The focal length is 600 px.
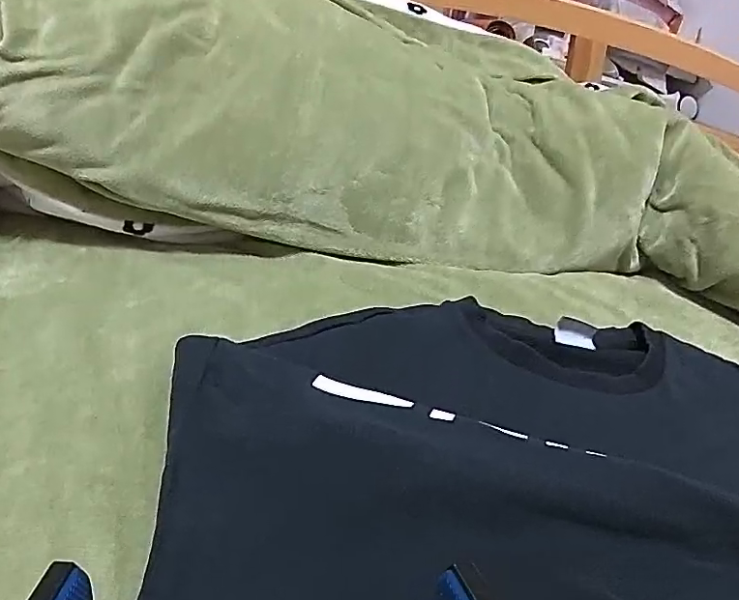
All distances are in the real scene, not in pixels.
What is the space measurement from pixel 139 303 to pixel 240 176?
13.9cm

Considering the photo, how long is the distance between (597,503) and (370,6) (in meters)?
0.629

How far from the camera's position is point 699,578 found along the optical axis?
0.858 ft

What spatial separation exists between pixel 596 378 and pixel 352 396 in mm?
186

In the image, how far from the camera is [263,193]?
0.486 meters

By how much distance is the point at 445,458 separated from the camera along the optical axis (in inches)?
11.39

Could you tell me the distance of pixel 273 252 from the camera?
0.501 meters

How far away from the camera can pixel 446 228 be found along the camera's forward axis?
0.523 meters

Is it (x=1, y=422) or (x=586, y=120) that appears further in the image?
(x=586, y=120)

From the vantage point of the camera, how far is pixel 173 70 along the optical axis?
487mm

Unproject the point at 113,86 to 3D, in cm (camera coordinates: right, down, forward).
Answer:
(-20.8, -19.4, 45.9)

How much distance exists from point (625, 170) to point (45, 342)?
0.539 metres

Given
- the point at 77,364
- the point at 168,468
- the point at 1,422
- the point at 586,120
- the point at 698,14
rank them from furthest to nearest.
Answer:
the point at 698,14 → the point at 586,120 → the point at 77,364 → the point at 1,422 → the point at 168,468

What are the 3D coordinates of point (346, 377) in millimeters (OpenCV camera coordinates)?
(-14, 46, 355)

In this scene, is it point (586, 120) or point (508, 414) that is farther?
point (586, 120)

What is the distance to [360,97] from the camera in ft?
1.777

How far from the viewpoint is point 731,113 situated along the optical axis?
5.574ft

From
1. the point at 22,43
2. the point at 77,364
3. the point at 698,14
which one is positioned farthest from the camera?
the point at 698,14

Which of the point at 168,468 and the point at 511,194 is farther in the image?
the point at 511,194

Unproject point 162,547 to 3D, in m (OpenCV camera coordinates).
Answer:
(-0.085, 0.103, 0.222)

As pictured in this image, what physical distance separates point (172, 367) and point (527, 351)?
238 millimetres

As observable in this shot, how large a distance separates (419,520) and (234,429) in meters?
0.102

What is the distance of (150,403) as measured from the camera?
1.077 ft
